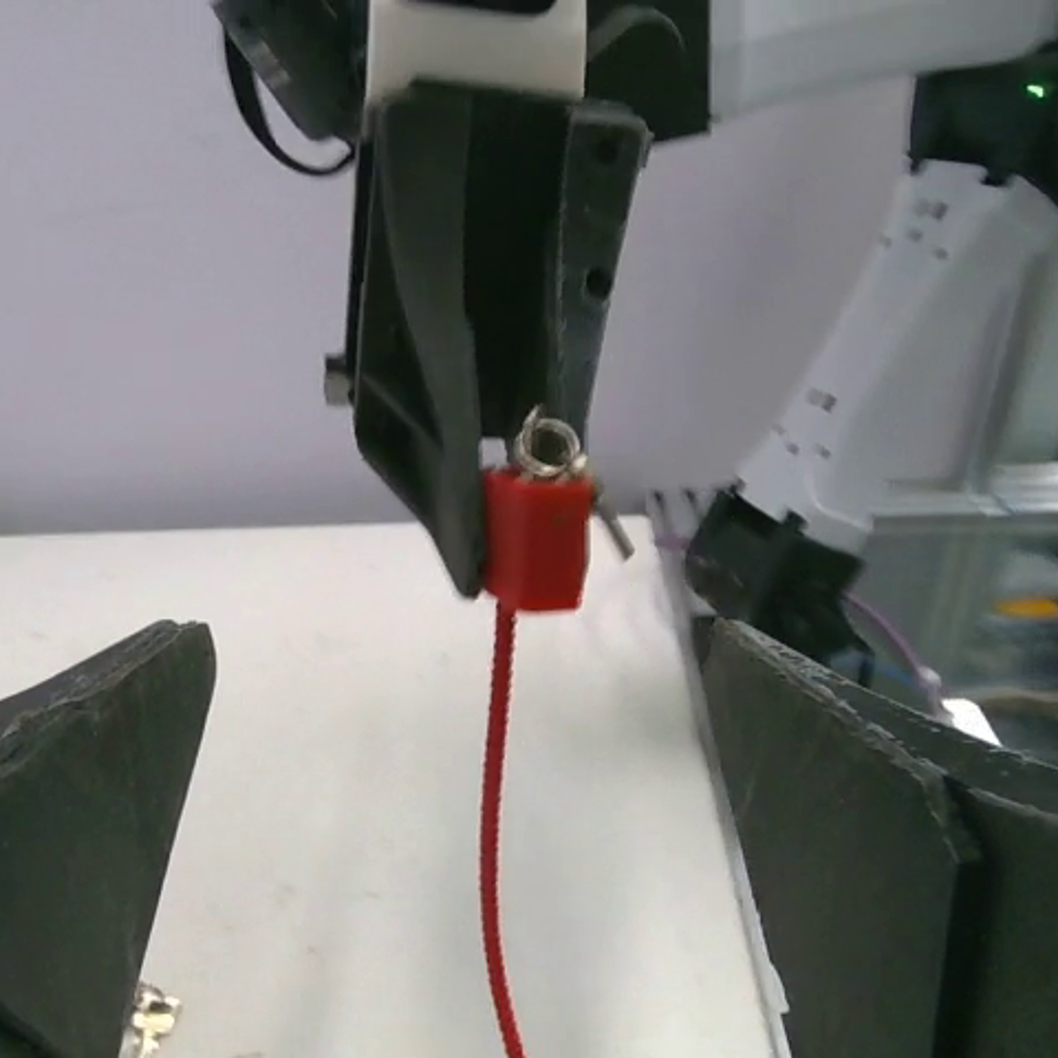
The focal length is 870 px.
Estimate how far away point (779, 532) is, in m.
0.459
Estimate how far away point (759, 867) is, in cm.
12.1
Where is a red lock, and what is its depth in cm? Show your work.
Location: (536, 519)
Edges: (537, 611), (540, 479)
Size in pixels = sqrt((540 - 537)**2 + (611 - 479)**2) = 132 px
True size ~ 3.0 cm
Depth = focal length * true size / size in pixels = 870 * 3.0 / 132 = 19.8 cm
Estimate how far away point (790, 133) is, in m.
0.653
